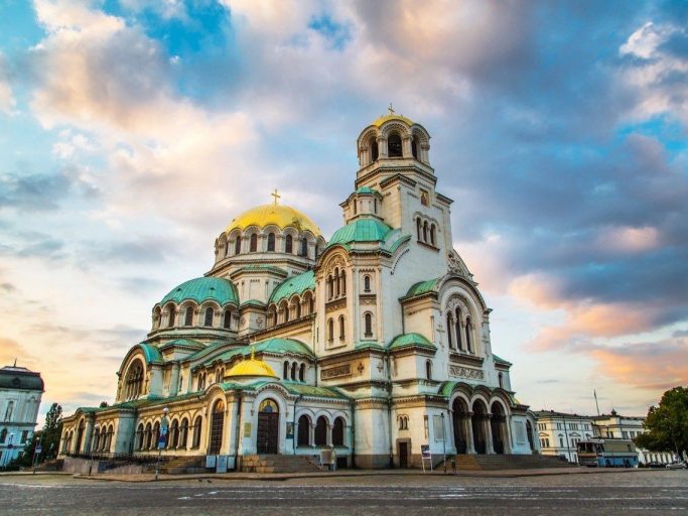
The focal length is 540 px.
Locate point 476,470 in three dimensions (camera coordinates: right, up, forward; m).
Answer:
(7.63, -12.17, 30.85)

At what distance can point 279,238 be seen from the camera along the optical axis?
56.0 m

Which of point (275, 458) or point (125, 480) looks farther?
point (275, 458)

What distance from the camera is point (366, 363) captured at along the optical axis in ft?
119

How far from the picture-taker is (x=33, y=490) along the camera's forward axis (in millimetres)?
18721

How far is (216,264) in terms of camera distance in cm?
5870

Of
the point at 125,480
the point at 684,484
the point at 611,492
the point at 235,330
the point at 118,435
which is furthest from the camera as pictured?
the point at 235,330

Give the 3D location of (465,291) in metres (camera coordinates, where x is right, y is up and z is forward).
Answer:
(9.38, -2.60, 41.36)

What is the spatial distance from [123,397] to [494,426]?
33.7 m

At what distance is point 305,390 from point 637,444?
118ft

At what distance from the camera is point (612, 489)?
1734cm

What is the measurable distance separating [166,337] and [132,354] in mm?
3482

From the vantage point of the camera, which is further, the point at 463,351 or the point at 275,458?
the point at 463,351

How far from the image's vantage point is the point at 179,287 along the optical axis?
2133 inches

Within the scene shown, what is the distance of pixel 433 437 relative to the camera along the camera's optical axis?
3314 cm

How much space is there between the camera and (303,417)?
34.0 m

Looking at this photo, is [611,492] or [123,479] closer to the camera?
[611,492]

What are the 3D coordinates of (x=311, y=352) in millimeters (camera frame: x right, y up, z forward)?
(-2445, -7152, 40699)

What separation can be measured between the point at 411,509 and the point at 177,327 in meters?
43.5

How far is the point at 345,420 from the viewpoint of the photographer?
117 feet

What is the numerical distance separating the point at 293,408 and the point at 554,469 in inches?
660

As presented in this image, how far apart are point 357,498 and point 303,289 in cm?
3206

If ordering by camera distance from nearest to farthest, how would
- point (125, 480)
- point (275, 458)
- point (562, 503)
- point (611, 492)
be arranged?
point (562, 503) < point (611, 492) < point (125, 480) < point (275, 458)
